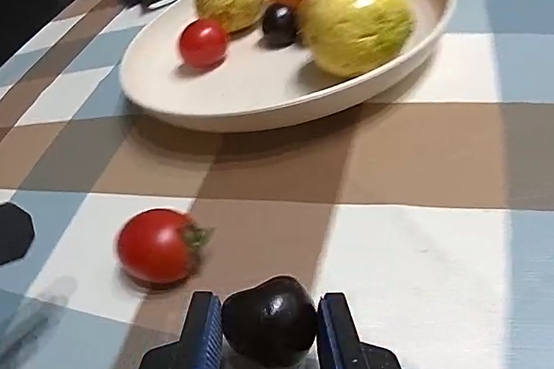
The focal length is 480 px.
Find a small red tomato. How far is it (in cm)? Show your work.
Pixel: (158, 243)
Edges: (146, 280), (173, 210)
Span in pixels = sqrt((173 - 146)**2 + (280 - 210)**2) = 75 px
Real span ~ 3.0 cm
Depth = focal length * real span / span in pixels = 480 * 3.0 / 75 = 19.2 cm
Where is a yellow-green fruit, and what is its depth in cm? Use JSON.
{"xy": [360, 23], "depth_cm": 21.8}
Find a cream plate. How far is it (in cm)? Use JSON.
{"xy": [264, 86], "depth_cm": 27.3}
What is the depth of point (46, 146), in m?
0.312
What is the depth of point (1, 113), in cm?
38.7
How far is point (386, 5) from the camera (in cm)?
22.0
